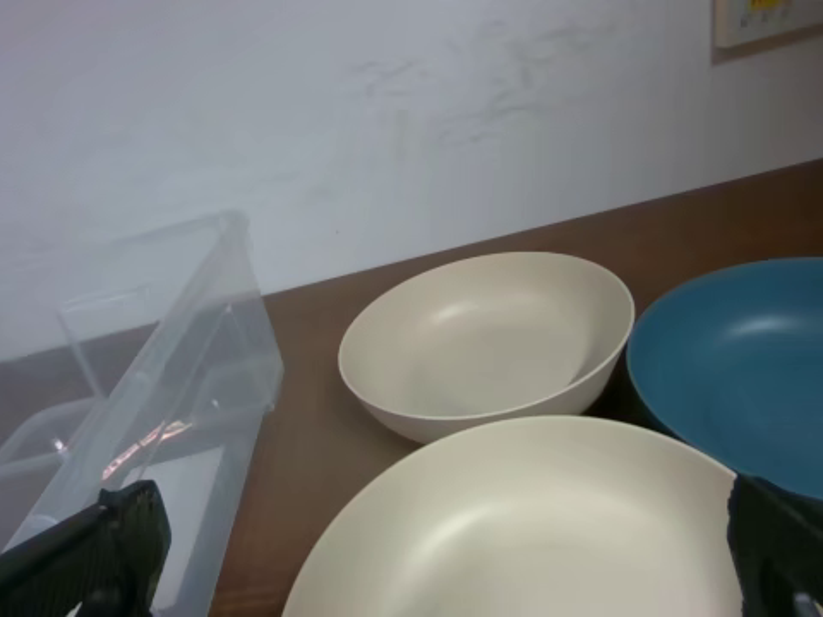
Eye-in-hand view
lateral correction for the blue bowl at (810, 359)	right
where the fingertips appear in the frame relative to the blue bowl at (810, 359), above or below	below
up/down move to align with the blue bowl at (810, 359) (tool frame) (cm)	down by 10
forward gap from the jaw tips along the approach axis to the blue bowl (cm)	23
